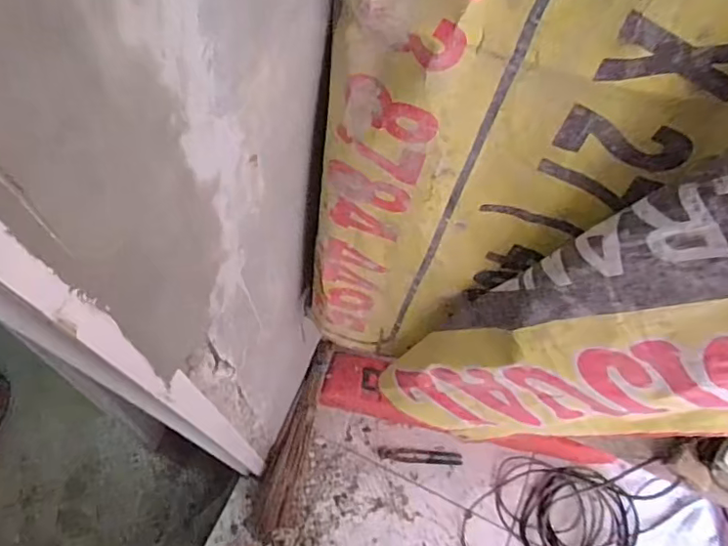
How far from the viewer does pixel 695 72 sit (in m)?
0.462

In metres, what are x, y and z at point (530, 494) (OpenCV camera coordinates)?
(0.431, 0.583, 1.561)

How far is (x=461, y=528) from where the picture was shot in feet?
5.015

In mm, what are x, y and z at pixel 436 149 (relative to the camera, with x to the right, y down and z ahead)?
(70, -125, 562)

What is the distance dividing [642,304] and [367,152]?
318 mm

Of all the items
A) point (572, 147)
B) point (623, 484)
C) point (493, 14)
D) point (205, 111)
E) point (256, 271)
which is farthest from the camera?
point (623, 484)

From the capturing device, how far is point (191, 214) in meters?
0.433

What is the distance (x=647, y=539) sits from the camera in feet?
5.027

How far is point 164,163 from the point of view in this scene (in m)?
0.364

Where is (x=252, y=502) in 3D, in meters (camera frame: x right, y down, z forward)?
(-0.305, 0.610, 1.499)

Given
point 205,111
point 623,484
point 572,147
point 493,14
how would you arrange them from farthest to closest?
1. point 623,484
2. point 572,147
3. point 493,14
4. point 205,111

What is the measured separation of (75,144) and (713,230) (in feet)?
1.617

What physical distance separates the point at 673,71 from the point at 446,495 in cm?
132.8

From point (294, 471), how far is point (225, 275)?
3.442 feet

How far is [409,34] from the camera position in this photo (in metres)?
0.474

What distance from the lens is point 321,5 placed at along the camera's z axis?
50.1 centimetres

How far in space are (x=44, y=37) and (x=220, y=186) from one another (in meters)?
0.243

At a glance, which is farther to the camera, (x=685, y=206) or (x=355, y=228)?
(x=355, y=228)

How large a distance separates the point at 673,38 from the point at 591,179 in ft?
0.480

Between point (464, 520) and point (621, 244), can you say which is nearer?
point (621, 244)

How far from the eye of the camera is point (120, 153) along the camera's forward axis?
316mm

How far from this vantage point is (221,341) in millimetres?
667
